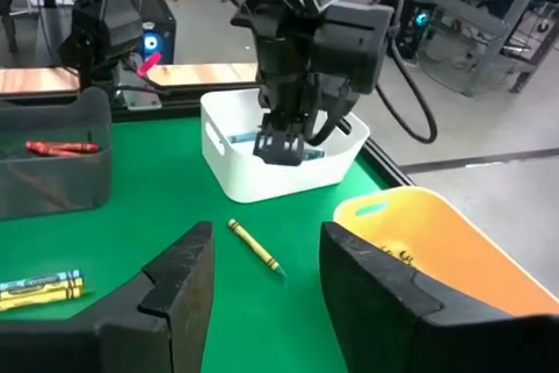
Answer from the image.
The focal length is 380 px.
Input: what correction lines the end effector up with the blue crayon at (7, 286)? horizontal and vertical
In inches, please. Round it. Don't use digits.
Output: nine inches left, then six inches down
Input: the yellow-green crayon at (72, 284) relative to the jaws, all three axes please
In inches, please. Round it. Don't use digits.
Output: six inches left, then six inches down, then eight inches forward
Input: Please report the left/right offset of the orange bin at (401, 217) from the gripper. In inches, please. Round it. Don't use digits.
Output: seven inches right
Input: How far is it, along the gripper's heading, from the fingertips to the orange bin in inches? Round it. Don't use digits.
Output: eleven inches
